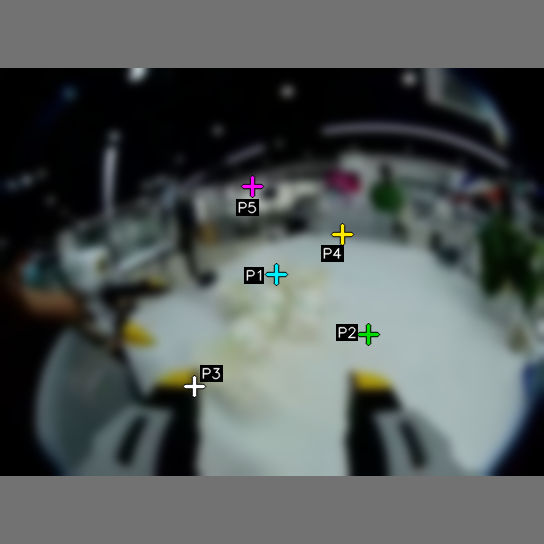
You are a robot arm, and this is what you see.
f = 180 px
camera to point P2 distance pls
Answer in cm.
30.6 centimeters
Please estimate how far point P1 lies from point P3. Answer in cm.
34.0 centimeters
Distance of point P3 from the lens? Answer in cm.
8.3 centimeters
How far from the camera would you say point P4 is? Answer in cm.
108.8 centimeters
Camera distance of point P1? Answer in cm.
40.7 centimeters
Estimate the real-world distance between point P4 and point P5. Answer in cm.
523.3 centimeters
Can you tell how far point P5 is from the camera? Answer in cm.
523.5 centimeters
